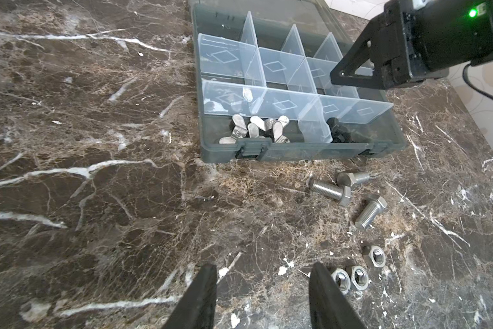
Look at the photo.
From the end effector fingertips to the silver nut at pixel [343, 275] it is 191 millimeters.
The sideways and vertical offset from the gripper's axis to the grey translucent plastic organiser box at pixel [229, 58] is 43 millimeters to the left and 62 millimeters up.
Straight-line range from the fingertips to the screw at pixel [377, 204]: 253 millimeters.
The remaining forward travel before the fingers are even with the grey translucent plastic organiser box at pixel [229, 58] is 245 millimeters.
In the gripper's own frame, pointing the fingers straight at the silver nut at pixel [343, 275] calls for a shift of 91 millimeters to the right and 137 millimeters down.
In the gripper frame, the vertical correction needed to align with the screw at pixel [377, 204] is 103 millimeters down.
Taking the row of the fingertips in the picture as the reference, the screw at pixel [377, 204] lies above it.
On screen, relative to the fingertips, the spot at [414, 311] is lower.
